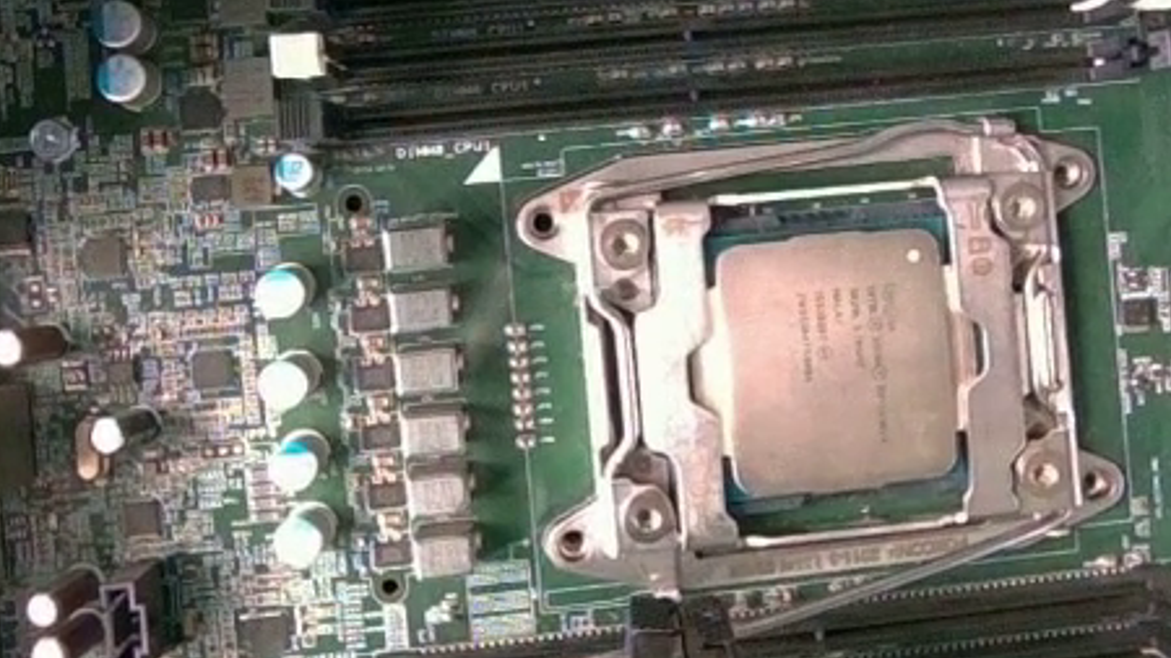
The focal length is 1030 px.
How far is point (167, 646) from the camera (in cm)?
17.0
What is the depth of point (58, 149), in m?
0.17
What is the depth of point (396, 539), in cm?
17.6
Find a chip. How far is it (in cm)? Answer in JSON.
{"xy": [831, 357], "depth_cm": 17.3}
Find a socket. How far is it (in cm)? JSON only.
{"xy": [807, 539], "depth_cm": 17.6}
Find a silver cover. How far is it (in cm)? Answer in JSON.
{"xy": [664, 352], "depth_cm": 17.3}
